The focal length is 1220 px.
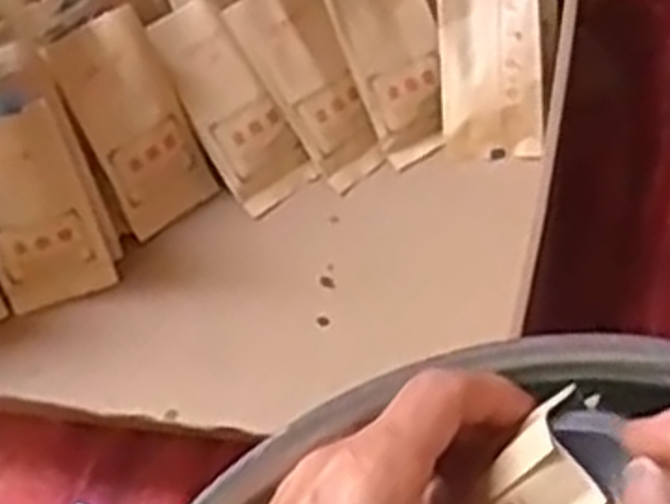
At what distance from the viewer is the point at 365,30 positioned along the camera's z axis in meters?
0.62

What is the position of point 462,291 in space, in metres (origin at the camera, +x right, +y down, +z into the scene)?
(0.062, 0.019, 0.586)

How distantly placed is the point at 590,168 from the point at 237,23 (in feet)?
0.64

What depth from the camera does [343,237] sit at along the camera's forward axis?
613mm

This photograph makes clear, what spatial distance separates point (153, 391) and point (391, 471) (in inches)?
9.80

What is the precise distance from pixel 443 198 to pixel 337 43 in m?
0.10

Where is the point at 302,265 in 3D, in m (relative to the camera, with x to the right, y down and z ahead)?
(-0.016, 0.006, 0.605)

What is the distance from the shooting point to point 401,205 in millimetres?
626

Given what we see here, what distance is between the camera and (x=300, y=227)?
0.62m

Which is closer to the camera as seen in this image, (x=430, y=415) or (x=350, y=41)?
(x=430, y=415)

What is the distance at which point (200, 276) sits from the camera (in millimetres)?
610

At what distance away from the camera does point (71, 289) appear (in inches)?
23.69

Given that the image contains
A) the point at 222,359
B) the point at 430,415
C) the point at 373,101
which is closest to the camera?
the point at 430,415

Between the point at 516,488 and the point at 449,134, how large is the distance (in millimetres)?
303

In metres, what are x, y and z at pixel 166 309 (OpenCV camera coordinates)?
(-0.081, 0.028, 0.599)

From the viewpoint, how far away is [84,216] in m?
0.58

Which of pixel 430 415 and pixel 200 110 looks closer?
pixel 430 415

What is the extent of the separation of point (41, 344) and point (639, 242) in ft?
0.96

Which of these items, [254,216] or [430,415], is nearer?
[430,415]

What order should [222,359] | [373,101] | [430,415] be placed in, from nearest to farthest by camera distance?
[430,415], [222,359], [373,101]

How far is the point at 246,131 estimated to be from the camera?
2.039ft

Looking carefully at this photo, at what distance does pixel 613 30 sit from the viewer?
68.0 centimetres

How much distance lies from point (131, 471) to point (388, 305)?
0.14 metres
